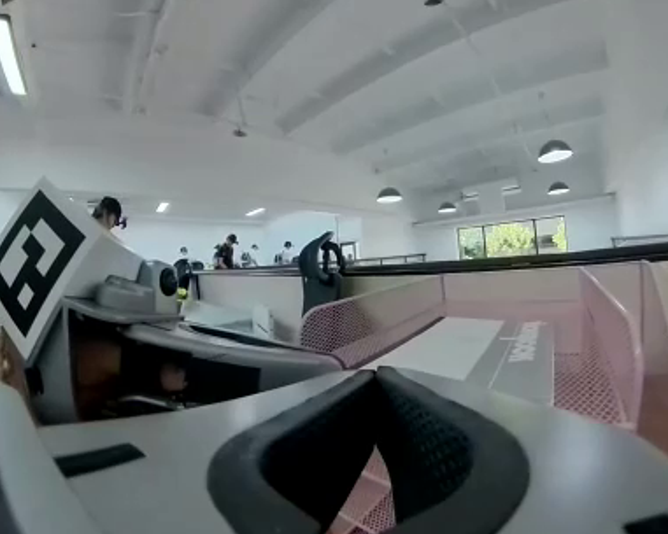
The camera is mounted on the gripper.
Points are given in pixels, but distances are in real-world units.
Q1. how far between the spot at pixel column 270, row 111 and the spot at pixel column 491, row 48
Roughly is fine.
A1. 3.3 m

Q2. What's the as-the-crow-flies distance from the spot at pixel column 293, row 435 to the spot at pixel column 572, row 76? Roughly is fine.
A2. 4.5 m

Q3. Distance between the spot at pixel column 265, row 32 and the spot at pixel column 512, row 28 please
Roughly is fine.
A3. 2.8 m

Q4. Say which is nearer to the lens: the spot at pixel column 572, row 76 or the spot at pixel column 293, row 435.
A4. the spot at pixel column 293, row 435

